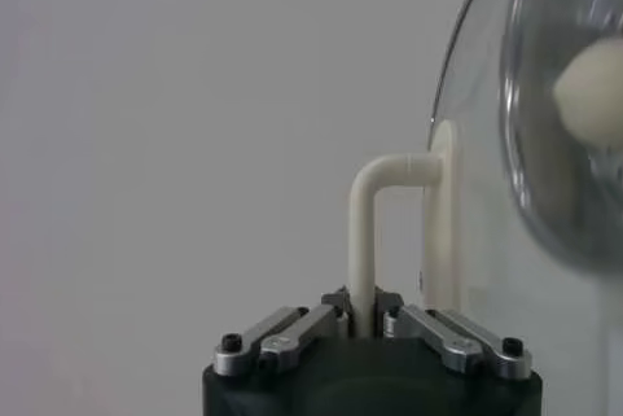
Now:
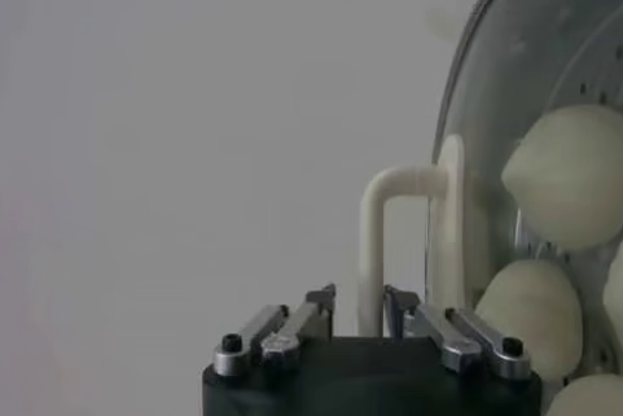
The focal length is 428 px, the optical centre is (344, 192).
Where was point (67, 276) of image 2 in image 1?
[140, 130]
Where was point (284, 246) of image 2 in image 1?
[342, 103]
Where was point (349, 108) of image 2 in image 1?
out of view
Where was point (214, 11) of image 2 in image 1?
out of view
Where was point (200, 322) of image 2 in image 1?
[265, 171]
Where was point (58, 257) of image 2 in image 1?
[130, 112]
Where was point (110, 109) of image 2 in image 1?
out of view
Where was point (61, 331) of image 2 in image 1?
[137, 178]
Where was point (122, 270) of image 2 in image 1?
[190, 124]
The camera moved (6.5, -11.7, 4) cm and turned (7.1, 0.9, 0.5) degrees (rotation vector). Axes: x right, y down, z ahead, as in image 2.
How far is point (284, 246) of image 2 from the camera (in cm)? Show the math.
In image 1: (342, 103)
Lens distortion: small
With the camera's turn undone = (342, 103) rotated by (-7.1, -0.9, -0.5) degrees = (335, 157)
Disparity in y = 157 - 246 = -89 px
Pixels from centre = 157 - 192 = -35 px
Depth = (focal length * move down - pixels from centre * move ahead) / disparity = (428 * (-11.7) - (-35) * 4) / (-89) = (-5007.6 - (-140)) / (-89) = -4867.6 / (-89) = 54.7 cm
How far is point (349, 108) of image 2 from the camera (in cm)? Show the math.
In image 1: out of view, so can't triangulate
Depth: about 59.0 cm
